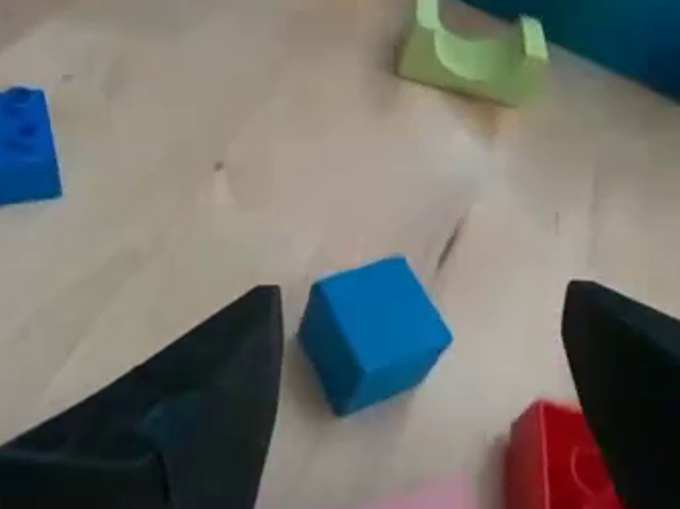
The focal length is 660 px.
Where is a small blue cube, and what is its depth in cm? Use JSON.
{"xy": [374, 334], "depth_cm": 17.4}
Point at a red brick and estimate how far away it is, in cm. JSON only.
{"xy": [570, 485], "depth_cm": 16.9}
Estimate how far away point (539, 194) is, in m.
0.269
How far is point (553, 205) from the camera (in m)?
0.266
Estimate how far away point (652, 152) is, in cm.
30.6
